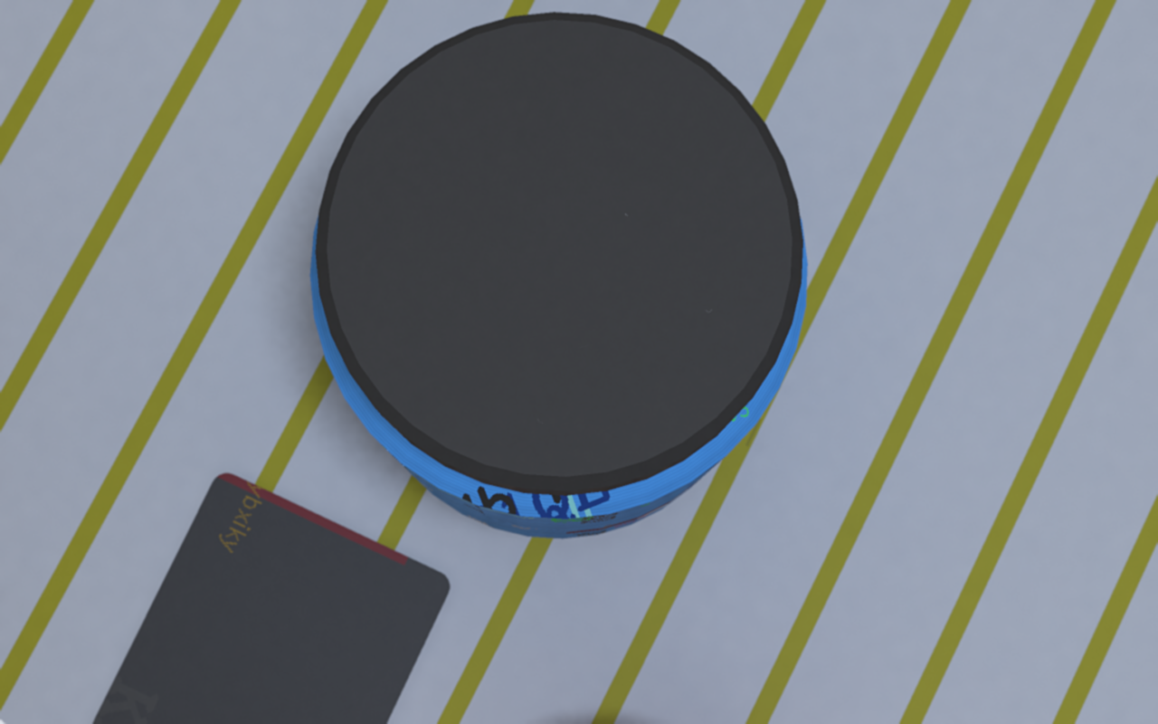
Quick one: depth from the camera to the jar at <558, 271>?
Looks like 0.268 meters.
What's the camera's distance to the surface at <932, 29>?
About 0.382 meters from the camera.
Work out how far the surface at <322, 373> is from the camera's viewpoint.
The camera is 0.369 meters from the surface at <322, 373>.
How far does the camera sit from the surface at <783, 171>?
0.272 meters.
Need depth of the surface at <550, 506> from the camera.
0.281 meters, roughly.
